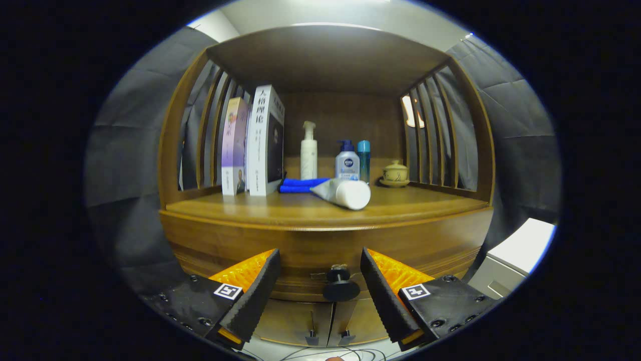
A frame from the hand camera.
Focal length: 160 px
Say the depth of the countertop near 280,208.
[A] 5 cm [B] 21 cm [C] 13 cm [D] 8 cm
Answer: [B]
How far into the scene is point 321,120, counting from the camera?
[A] 6 cm [B] 12 cm [C] 24 cm [D] 49 cm
Answer: [D]
What's the spatial distance between the countertop near 280,208 and point 321,120?
[A] 5 cm [B] 40 cm [C] 11 cm [D] 21 cm
Answer: [B]
How far is the folded cloth near 300,183 away from the shorter pump bottle near 347,163?
[A] 2 cm [B] 13 cm [C] 4 cm [D] 7 cm
Answer: [B]
Relative to the tube near 343,193, how far back does the folded cloth near 300,183 sit?
[A] 7 cm [B] 14 cm
Answer: [B]
How far into the scene is the lidded cup near 395,173, counting from the camera?
[A] 41 cm [B] 63 cm
Answer: [A]
